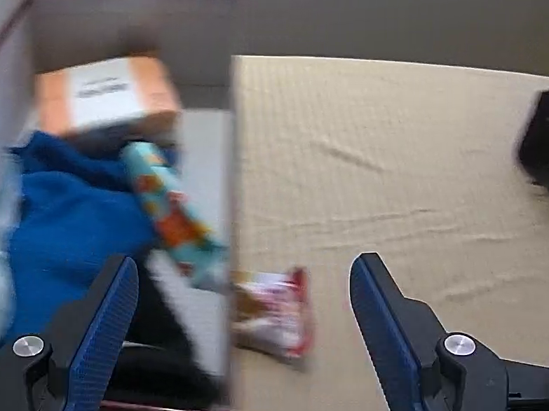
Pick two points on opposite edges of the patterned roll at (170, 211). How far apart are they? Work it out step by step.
Real span ~ 11.1 cm
Endpoints: (127, 146), (216, 282)
Apparent span = sqrt((216 - 127)**2 + (282 - 146)**2) = 163 px
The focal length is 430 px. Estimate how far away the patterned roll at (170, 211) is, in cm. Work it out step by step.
Depth = focal length * real span / apparent span = 430 * 11.1 / 163 = 29.3 cm
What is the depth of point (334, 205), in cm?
32.2
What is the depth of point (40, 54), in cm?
35.8
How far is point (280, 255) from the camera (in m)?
0.290
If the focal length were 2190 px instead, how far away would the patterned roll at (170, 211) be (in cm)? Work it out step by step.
Depth = focal length * real span / apparent span = 2190 * 11.1 / 163 = 149.1 cm
